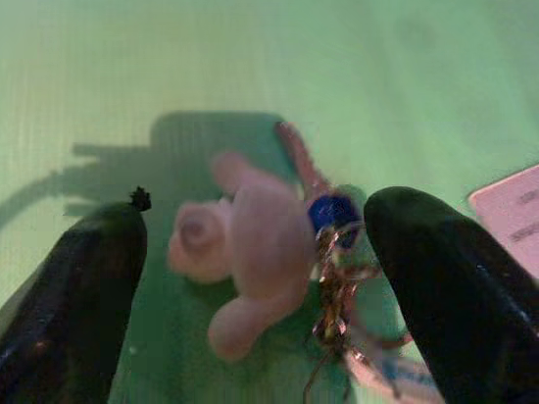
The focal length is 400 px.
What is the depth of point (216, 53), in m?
0.149
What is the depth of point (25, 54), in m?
0.143
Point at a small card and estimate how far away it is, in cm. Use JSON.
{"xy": [507, 205], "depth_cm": 13.8}
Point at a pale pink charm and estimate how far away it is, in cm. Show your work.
Position in the image: (255, 237)
Opposite edges: (177, 216), (301, 303)
Apparent size = sqrt((301 - 177)**2 + (303 - 216)**2) = 151 px
Actual size ~ 4.3 cm
Distance = focal length * actual size / apparent size = 400 * 4.3 / 151 = 11.4 cm
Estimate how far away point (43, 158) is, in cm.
13.0
